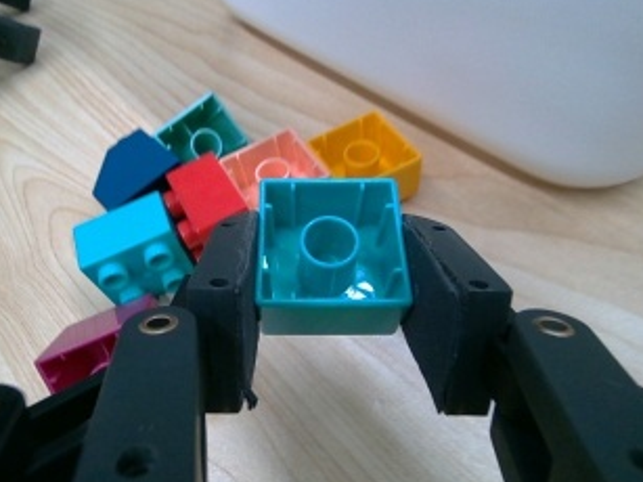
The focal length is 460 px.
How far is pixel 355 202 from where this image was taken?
106 millimetres

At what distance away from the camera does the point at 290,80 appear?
232 mm

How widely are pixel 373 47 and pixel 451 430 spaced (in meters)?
0.143

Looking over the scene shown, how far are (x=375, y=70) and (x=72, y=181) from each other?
0.485 ft

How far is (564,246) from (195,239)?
0.126m

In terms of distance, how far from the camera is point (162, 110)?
230 millimetres

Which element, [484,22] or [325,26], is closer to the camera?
[484,22]

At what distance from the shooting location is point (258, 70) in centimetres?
24.0

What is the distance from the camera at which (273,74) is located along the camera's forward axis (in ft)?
0.775

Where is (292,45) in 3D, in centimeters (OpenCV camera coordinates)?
(-1.5, -9.9, 22.8)

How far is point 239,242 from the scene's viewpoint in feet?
0.296

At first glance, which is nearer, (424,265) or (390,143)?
(424,265)

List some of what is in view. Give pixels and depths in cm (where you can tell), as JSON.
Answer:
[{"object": "light blue brick", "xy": [130, 244], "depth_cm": 14.2}, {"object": "teal brick", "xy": [331, 260]}, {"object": "salmon-pink brick", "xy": [275, 160], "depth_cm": 16.9}, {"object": "red brick", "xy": [206, 195], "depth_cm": 15.0}, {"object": "yellow-orange brick", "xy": [365, 149], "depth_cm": 17.0}, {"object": "green brick", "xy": [200, 133], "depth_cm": 18.2}]

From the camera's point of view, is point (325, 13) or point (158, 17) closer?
point (325, 13)

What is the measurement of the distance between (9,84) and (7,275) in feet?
0.486

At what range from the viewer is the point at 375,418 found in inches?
5.33

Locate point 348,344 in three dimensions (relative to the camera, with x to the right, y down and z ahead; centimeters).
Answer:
(0.9, 3.4, 14.9)

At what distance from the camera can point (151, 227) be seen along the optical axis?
14.5cm
